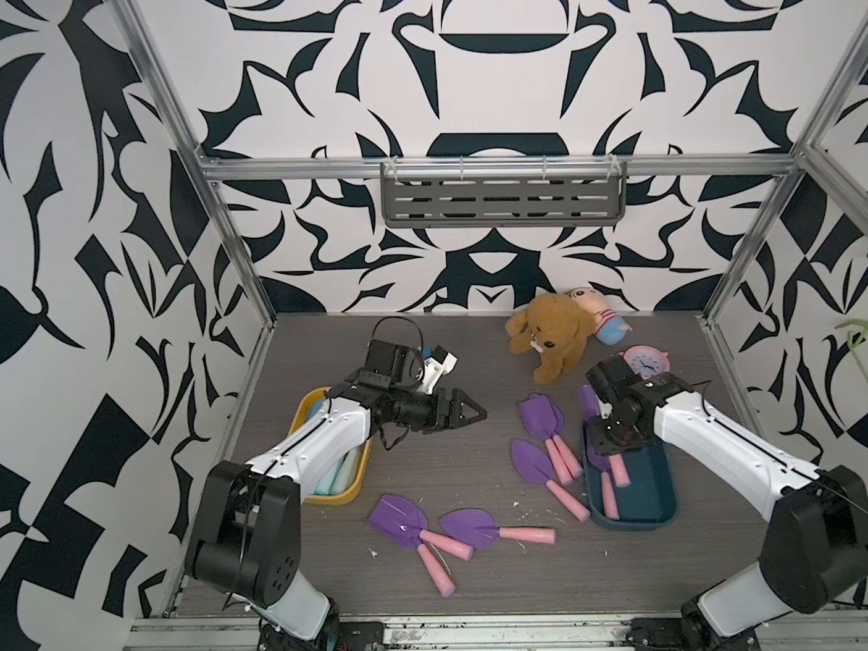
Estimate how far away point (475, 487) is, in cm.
93.5
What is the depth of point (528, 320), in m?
1.007
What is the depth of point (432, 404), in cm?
76.2
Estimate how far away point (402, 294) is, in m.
1.225
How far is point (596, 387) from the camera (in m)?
0.726
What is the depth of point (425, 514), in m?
0.892
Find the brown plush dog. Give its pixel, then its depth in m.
(555, 328), 0.970 m
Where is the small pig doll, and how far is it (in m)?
(612, 328), 1.119 m
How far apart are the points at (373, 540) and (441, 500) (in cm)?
14.5
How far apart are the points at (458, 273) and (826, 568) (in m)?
0.923
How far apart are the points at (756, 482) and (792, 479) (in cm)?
3.3
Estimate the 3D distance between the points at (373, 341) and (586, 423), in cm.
38.0
